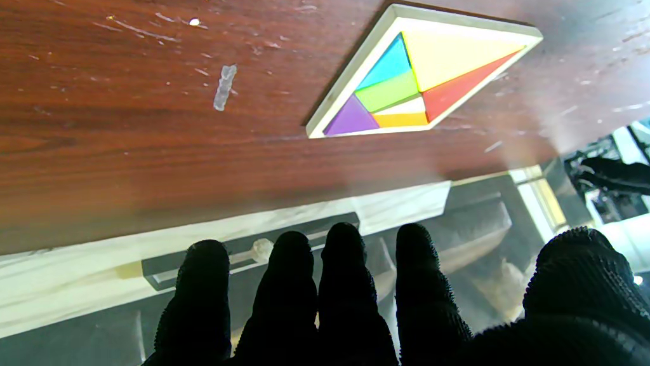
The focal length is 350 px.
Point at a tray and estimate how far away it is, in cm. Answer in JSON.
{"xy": [355, 76], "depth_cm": 26.8}
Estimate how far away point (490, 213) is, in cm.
93.4
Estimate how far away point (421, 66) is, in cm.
28.8
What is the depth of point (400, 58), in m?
0.267
